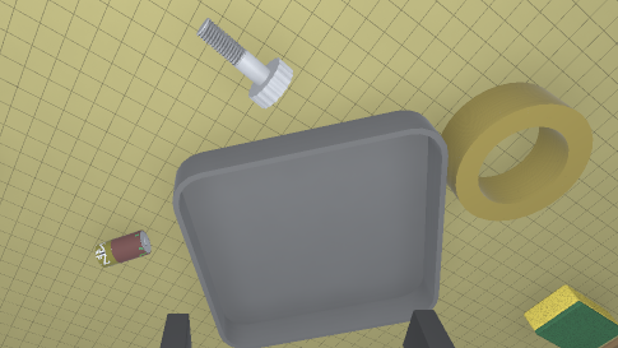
Query: Determine whether the battery near (122, 249) is positioned to the right of the gripper in the frame. Answer in JSON.
Result: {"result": false}
Query: How far off is the bolt from the hand's fingertips, in cm? Answer in JSON.
Result: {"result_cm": 28.6}
Query: Find: distance between gripper tips and the roll of tape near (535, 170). (in cm) Answer in JSON.
Result: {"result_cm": 41.6}
Query: Is the target, the tray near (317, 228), left or right of where the fingers are? Answer in JSON.
Result: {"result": "right"}
Query: In the left-right direction, how far is point (452, 162) from the fingers, in cm? Answer in JSON. Use signs: + is right.
Result: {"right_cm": 17.6}
Query: Report the distance the tray lies ahead of the fingertips along the gripper's heading. (in cm) Answer in JSON.
Result: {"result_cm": 31.3}
Query: what is distance of point (452, 162) to the camera
(in cm) Answer in JSON.
Result: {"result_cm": 42.6}
Query: How far ahead along the tool axis is the battery near (122, 249) from the TCP, in cm? Answer in JSON.
Result: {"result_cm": 28.7}
